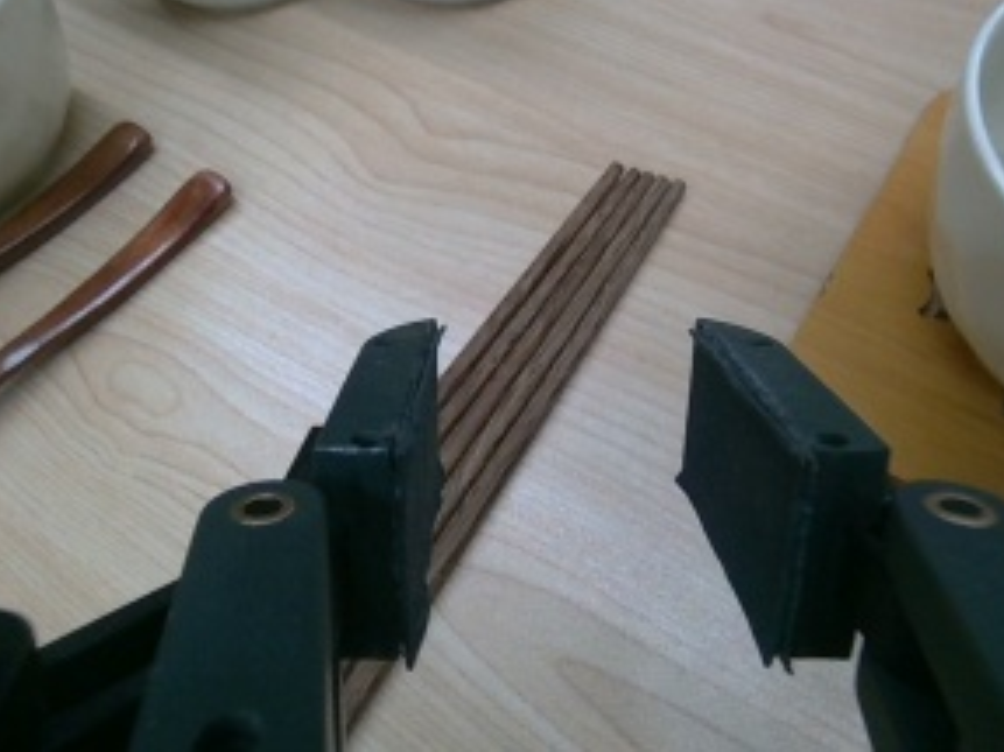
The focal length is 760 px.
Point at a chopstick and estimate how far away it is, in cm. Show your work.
Position in the image: (505, 376)
Edges: (475, 337), (562, 390)
Size in pixels = √((562 - 475)² + (390 - 337)²) = 102 px
True size ≈ 2.8 cm
Depth = focal length × true size / size in pixels = 760 × 2.8 / 102 = 20.9 cm
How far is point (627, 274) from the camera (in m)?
0.21
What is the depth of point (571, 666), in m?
0.17
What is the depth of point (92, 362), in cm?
21.7
